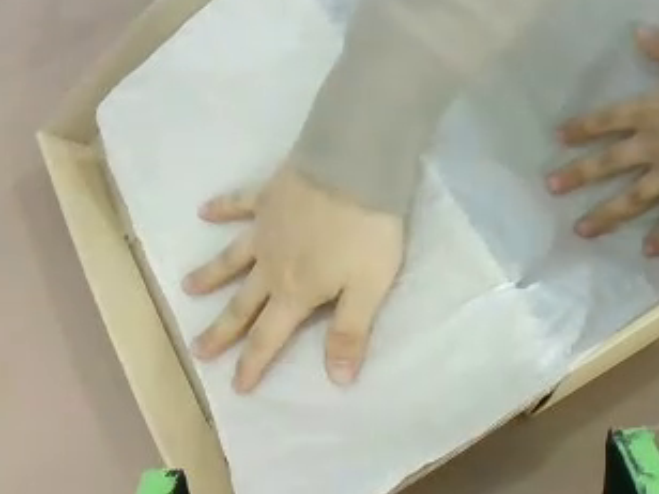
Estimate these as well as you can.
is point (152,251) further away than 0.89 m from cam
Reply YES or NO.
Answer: NO
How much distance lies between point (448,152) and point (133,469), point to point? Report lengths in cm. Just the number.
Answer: 27.5
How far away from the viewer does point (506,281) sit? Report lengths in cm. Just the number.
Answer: 37.1
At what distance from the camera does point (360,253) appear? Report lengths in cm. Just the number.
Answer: 38.8
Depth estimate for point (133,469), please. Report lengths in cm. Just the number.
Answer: 46.9
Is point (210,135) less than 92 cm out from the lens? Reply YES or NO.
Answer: YES
